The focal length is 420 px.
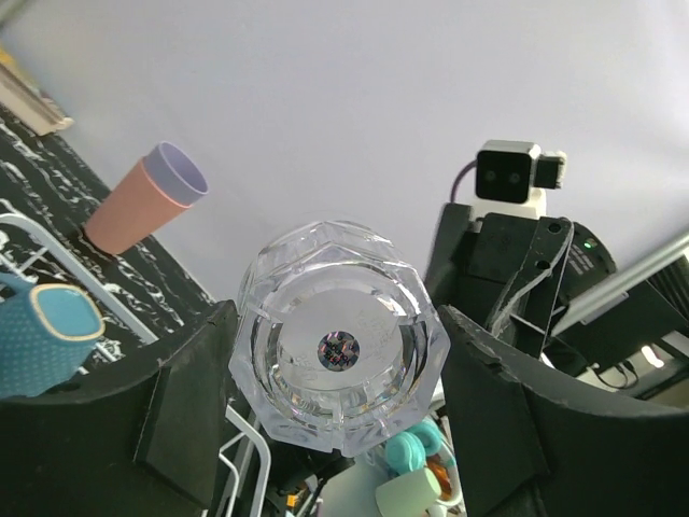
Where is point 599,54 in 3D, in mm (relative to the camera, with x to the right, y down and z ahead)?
(435, -358, 713)

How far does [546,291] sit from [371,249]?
19.4cm

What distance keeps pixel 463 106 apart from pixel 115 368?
0.758m

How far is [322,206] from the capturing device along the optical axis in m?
0.781

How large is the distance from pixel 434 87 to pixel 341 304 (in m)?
0.698

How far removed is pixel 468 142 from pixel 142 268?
58.6 cm

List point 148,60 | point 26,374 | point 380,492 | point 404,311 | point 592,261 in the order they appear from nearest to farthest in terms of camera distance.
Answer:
point 404,311
point 26,374
point 592,261
point 148,60
point 380,492

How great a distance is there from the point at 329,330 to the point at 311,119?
67.1 centimetres

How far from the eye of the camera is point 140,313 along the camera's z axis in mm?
555

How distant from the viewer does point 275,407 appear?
12.5 centimetres

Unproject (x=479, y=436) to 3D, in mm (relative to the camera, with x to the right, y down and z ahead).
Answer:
(34, 45, 108)

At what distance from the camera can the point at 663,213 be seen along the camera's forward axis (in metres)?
0.801

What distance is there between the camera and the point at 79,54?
69.3cm

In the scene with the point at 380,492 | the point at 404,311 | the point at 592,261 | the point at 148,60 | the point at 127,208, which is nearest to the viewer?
the point at 404,311

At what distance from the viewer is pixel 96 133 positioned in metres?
0.730

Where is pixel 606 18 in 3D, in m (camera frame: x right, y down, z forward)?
(0.437, -0.409, 0.696)

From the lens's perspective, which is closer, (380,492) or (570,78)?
(570,78)

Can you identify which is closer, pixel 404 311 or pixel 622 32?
pixel 404 311

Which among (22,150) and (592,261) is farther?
(22,150)

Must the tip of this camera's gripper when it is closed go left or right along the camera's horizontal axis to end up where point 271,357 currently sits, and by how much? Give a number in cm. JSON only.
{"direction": "left", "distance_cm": 2.0}

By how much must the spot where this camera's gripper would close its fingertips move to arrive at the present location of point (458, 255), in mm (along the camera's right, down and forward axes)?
(80, -24, 143)

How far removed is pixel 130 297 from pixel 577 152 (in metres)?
0.782

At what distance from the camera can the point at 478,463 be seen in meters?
0.108

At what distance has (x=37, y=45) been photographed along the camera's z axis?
68.8 cm

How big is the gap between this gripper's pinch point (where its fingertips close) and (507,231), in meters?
0.195

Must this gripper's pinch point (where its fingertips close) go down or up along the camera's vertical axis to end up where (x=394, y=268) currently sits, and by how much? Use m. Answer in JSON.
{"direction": "up", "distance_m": 0.017}

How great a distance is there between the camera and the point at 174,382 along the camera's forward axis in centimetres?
8.8
